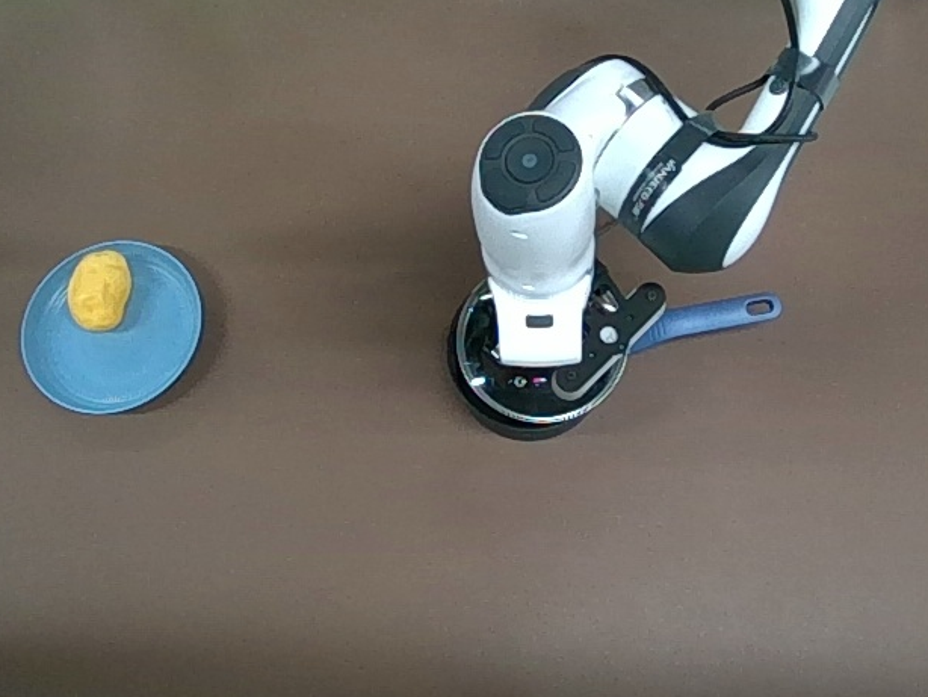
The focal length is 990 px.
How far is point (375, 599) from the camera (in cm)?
100.9
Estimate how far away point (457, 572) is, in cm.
101.7
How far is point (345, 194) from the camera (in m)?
1.16
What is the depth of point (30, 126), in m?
1.19
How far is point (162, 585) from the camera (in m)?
1.01
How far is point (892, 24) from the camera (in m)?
1.22
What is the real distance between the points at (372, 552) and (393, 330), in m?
0.24
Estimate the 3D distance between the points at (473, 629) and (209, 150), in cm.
63.3
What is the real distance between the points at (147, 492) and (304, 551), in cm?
18.1
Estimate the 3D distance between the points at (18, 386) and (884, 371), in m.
0.95
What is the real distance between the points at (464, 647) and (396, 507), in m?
0.16
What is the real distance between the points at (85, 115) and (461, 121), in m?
0.45
